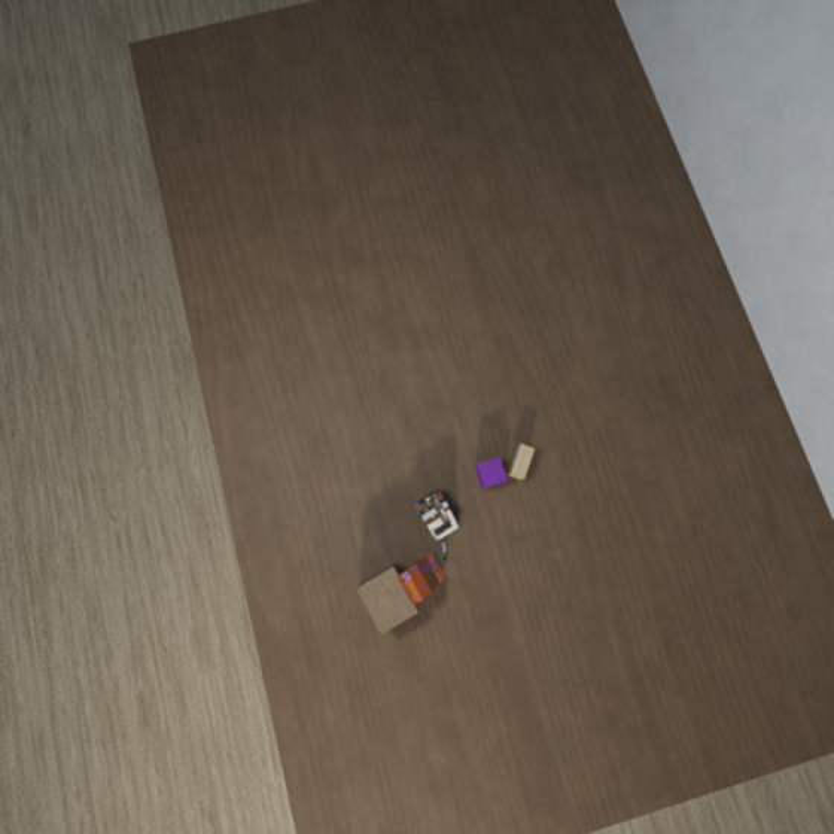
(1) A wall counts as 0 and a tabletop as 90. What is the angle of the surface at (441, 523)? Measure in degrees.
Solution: 38
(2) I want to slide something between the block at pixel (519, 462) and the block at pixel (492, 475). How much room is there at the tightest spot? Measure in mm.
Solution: 12
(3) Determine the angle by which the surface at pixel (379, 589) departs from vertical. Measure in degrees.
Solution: 89
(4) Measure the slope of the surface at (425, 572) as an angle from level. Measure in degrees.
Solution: 57
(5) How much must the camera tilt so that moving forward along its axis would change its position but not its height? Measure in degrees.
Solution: 80
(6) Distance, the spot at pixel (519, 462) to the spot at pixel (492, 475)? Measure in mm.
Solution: 55
